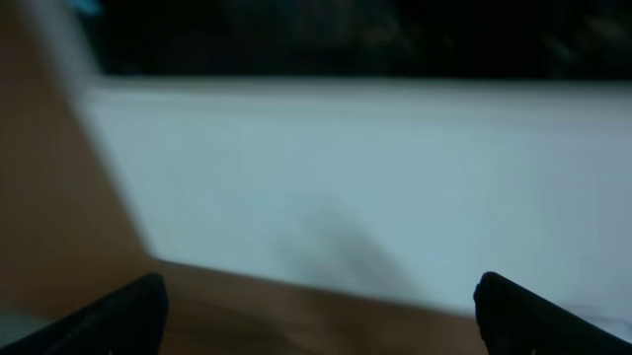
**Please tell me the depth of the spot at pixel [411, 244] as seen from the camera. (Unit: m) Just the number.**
0.482

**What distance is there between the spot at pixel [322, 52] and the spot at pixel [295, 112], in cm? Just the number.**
8.8

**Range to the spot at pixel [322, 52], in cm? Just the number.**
43.2

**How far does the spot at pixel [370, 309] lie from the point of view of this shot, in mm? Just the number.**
572

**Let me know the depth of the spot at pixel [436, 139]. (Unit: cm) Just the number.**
39.7

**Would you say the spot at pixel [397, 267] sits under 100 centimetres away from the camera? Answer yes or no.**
Yes.

